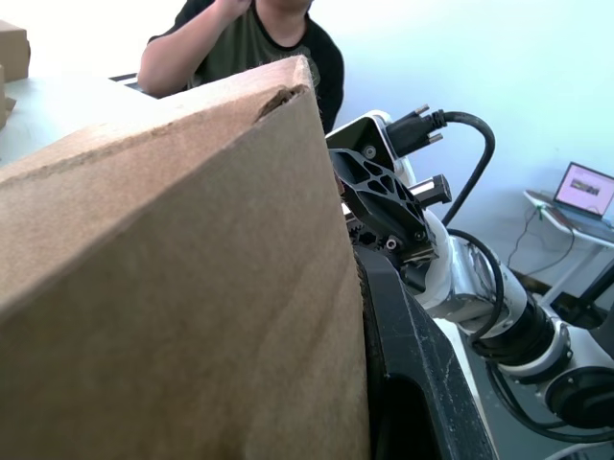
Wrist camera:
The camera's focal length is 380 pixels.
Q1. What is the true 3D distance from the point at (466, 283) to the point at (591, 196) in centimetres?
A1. Looks like 167.3 centimeters.

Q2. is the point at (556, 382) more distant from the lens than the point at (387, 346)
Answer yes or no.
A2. Yes.

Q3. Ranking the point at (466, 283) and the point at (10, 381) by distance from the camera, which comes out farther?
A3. I think the point at (466, 283).

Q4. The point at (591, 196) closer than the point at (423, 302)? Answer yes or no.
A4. No.

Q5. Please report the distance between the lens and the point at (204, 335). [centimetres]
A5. Around 4.7 centimeters.

